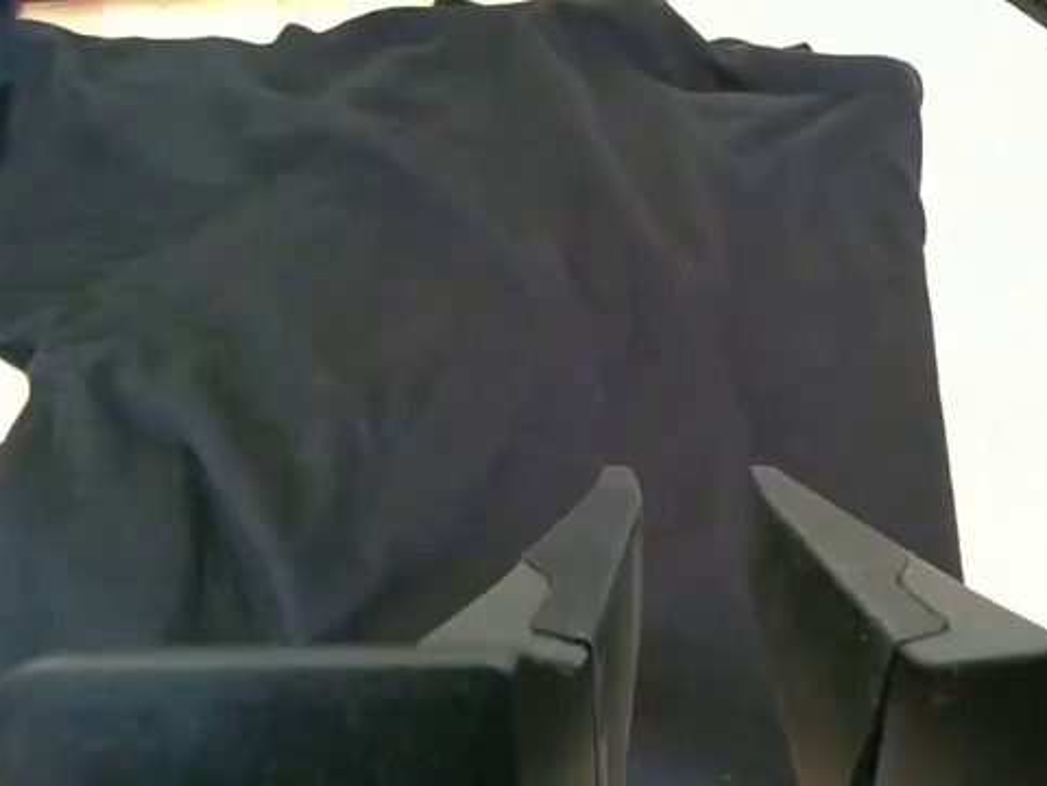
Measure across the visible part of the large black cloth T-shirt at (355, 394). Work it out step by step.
Actual size ~ 32.1 cm
Edge pixels: (31, 394), (936, 394)
Size in pixels = 936 - 31 = 905 px
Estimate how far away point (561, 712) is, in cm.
4.7
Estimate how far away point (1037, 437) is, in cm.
26.6
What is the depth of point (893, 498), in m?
0.236
